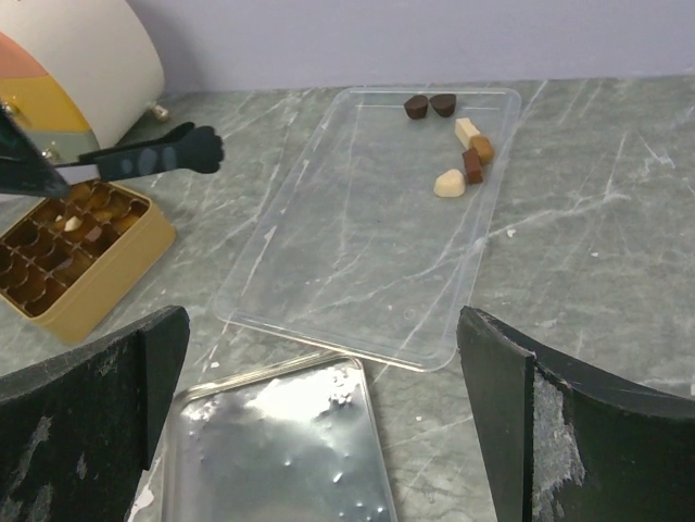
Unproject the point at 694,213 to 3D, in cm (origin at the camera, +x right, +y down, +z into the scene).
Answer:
(31.5, -4.3, 43.0)

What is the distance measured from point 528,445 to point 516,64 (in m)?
0.603

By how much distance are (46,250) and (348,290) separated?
37.5 centimetres

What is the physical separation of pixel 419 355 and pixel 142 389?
1.053 ft

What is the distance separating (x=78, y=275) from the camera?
52.5cm

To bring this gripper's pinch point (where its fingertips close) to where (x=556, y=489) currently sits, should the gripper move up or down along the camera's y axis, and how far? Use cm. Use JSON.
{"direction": "down", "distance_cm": 2.2}

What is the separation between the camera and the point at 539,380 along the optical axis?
89 mm

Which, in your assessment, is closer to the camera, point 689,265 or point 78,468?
point 78,468

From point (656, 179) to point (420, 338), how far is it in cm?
28.3

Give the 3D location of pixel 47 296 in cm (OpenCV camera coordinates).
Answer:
(-32.8, 3.9, 50.5)

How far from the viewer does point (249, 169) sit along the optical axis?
630mm

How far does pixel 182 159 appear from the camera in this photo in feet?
1.372

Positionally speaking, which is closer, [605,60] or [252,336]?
[252,336]

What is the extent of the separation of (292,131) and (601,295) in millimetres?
440

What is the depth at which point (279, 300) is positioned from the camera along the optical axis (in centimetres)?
48.3

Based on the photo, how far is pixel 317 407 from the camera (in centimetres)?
40.4

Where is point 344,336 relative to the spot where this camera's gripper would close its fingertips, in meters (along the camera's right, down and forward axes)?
(0.005, 0.052, 0.291)

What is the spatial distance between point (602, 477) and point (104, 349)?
0.314 ft

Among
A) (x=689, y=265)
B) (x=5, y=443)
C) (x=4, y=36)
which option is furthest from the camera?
(x=4, y=36)

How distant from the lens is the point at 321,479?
367 millimetres

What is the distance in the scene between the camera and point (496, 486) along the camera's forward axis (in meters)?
0.114

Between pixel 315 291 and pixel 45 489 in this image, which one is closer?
pixel 45 489

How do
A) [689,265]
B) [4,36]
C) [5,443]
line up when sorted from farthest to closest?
[4,36] > [689,265] > [5,443]

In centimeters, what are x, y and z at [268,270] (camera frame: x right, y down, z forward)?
(-8.6, 1.0, 51.2)

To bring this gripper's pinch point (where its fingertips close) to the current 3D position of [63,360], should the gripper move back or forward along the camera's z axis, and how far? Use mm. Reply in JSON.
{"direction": "back", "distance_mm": 53}

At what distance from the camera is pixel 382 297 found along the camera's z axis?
17.93 inches

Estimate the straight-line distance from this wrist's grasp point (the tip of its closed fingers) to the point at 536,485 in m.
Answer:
0.078
